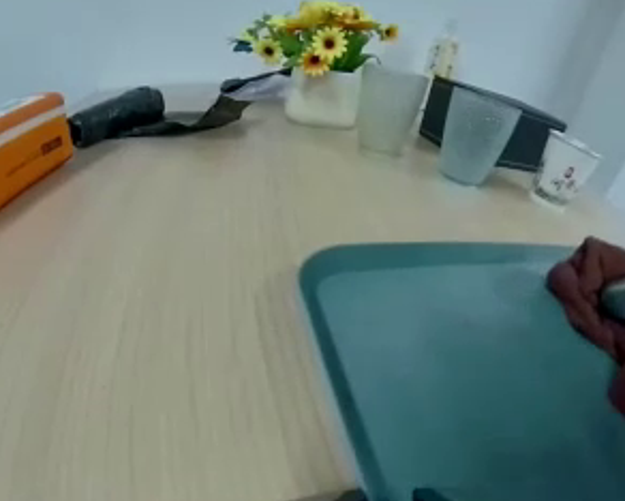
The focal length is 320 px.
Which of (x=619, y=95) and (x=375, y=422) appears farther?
(x=619, y=95)

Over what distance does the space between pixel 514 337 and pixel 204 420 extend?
0.548ft

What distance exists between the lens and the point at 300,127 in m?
0.46

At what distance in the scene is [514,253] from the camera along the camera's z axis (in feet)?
0.74

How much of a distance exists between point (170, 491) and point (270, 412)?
4.7 centimetres

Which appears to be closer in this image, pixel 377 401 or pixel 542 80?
pixel 377 401

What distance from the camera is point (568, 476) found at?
0.09 m

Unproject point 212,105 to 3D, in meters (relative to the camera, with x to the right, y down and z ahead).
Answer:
(-0.117, -0.168, 0.386)

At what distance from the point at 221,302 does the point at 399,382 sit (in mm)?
97

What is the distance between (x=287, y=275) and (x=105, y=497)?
13.7 centimetres

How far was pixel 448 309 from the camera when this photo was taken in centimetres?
17.3

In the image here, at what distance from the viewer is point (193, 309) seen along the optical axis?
0.532 ft

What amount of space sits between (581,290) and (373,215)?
0.537ft

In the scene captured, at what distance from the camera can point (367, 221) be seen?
25.0 cm

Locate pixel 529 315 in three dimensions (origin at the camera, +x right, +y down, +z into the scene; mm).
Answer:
(138, 36, 174)

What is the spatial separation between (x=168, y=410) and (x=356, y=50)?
493 mm

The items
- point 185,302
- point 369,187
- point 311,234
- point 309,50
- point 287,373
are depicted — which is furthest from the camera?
point 309,50

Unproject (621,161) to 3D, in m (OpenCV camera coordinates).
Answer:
(0.880, -0.335, 0.716)

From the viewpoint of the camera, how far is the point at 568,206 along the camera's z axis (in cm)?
38.2

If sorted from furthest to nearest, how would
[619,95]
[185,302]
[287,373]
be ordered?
[619,95]
[185,302]
[287,373]

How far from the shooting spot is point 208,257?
0.20 m

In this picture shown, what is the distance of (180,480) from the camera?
93 millimetres

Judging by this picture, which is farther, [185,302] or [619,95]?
[619,95]
